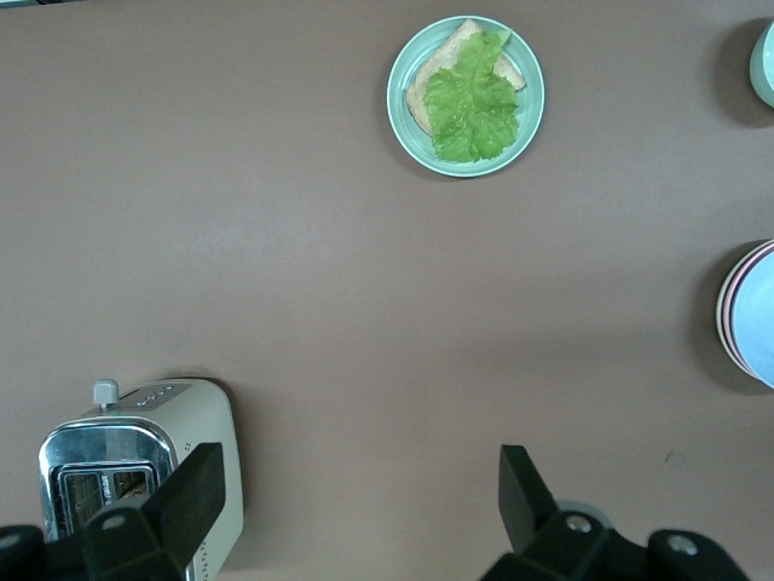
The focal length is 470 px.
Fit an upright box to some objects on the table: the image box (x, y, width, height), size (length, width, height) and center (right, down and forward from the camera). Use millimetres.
1. mint green plate: [387, 16, 158, 161]; [198, 197, 20]; [100, -248, 608] mm

